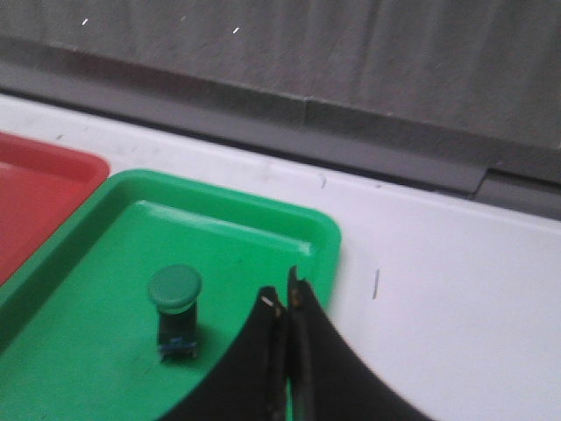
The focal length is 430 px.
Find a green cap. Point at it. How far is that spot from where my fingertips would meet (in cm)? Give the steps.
Where the fingertips would meet: pixel (288, 318), depth ≈ 11.7 cm
Green cap: pixel (173, 288), depth ≈ 31.1 cm
Ahead = object depth − fingertip depth = 31.1 − 11.7 = 19.4 cm
Right of the fingertips ≈ -7.8 cm
Down from the fingertips ≈ 3.2 cm
Straight-line distance = √(ahead² + right² + down²) = √(19.4² + (-7.8)² + 3.2²) = 21.2 cm
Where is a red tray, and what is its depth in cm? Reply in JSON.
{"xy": [47, 180], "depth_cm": 50.5}
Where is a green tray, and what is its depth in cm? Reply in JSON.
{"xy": [81, 360], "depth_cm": 34.4}
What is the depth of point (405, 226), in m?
0.50
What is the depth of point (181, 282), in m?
0.32
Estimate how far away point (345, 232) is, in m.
0.48
